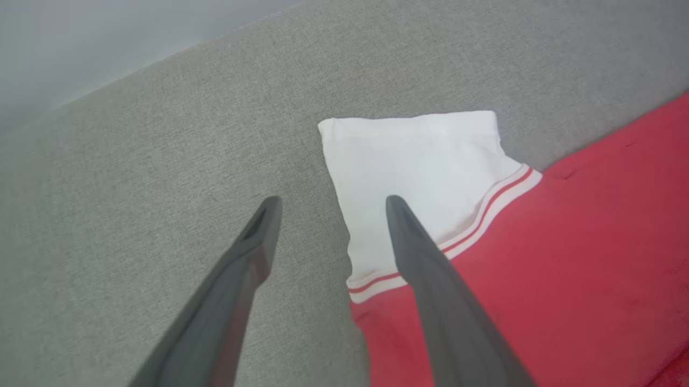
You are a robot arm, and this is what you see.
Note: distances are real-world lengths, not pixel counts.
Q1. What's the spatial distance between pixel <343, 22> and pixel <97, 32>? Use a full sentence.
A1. The Euclidean distance from pixel <343, 22> to pixel <97, 32> measures 32.3 cm.

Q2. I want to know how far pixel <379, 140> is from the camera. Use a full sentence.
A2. Pixel <379, 140> has a depth from the camera of 20.8 cm.

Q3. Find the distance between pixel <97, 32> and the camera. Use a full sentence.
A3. The camera sees pixel <97, 32> at a depth of 31.5 cm.

